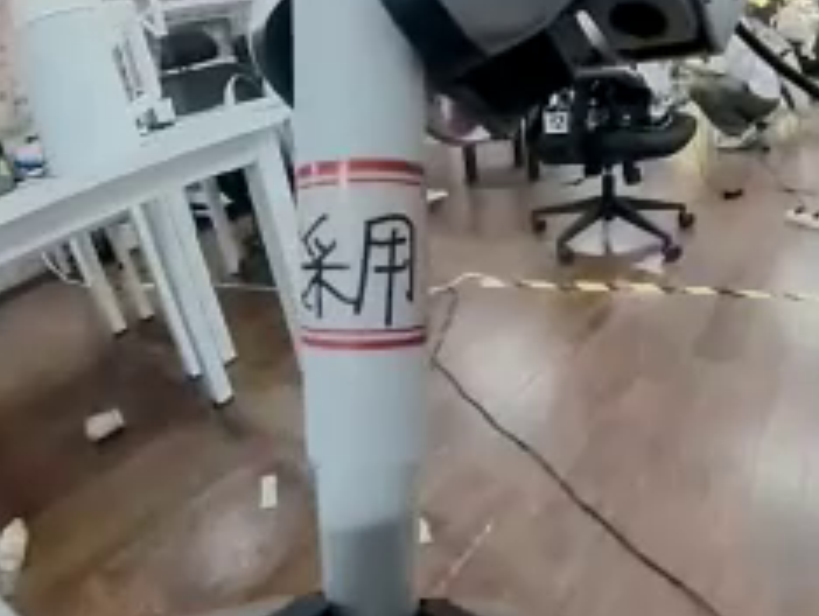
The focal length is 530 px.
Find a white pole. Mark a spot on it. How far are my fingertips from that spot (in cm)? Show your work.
Where the fingertips would meet: pixel (397, 575), depth ~ 11.0 cm
White pole: pixel (362, 103), depth ~ 8.2 cm
Forward = object depth - fingertip depth = 8.2 - 11.0 = -2.8 cm
Right of the fingertips ~ -0.8 cm
Down from the fingertips ~ -9.0 cm
Total distance = sqrt(forward**2 + right**2 + down**2) = sqrt((-2.8)**2 + (-0.8)**2 + (-9.0)**2) = 9.5 cm
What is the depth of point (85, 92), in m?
0.700
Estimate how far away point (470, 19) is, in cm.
7.9
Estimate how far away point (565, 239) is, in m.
1.951
